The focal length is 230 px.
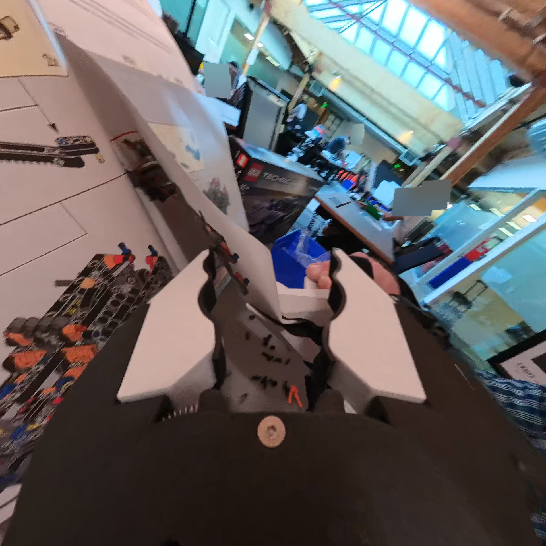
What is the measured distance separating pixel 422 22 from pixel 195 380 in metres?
6.843

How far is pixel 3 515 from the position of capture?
0.120 metres

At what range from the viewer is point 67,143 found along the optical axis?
0.103 metres

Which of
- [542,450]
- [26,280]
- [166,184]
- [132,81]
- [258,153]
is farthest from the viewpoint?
[258,153]

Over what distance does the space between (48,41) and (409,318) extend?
0.622 ft

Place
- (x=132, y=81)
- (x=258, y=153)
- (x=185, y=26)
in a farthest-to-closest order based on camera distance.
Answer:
(x=185, y=26) > (x=258, y=153) > (x=132, y=81)

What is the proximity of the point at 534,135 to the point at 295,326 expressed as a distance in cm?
496.6

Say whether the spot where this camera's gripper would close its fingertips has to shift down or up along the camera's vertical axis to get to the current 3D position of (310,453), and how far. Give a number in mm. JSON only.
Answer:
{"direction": "down", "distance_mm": 52}

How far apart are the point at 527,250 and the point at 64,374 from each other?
4619 mm

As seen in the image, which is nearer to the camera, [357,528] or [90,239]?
[357,528]

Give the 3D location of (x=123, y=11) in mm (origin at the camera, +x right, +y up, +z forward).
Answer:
(-128, 225, 197)

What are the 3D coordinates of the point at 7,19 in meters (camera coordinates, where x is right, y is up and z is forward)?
(-0.102, 0.098, 0.088)

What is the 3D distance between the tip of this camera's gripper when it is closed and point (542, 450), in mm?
421

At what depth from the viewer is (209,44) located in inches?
176.98

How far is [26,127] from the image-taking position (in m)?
0.091

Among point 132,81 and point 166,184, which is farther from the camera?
point 132,81

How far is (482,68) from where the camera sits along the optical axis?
13.018 feet

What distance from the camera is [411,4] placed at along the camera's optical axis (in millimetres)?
2998

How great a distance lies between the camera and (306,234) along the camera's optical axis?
0.566 metres

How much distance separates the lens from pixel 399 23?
178.79 inches

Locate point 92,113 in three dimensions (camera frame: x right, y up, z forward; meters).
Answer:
(-0.088, 0.078, 0.112)

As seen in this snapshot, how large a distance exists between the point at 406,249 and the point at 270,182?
241.8cm

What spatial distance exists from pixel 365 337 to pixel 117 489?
7.0 cm

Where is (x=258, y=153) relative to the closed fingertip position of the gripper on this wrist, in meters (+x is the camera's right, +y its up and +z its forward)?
(-0.029, 0.230, 0.322)

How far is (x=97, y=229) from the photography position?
11.3 cm

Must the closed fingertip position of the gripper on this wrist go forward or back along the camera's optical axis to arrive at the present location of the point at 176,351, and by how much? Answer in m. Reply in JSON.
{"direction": "back", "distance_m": 0.081}

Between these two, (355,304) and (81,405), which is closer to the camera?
(81,405)
